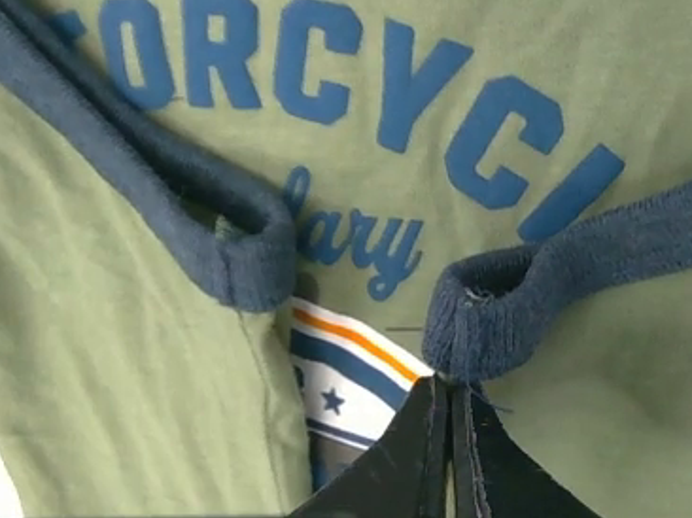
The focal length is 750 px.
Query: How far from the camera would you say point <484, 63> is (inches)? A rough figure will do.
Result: It's about 6 inches away.
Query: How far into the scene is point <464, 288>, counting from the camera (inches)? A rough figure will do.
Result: 6 inches.
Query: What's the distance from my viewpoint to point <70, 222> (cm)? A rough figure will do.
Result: It's about 21 centimetres away.
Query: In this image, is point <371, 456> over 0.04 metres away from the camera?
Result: Yes.
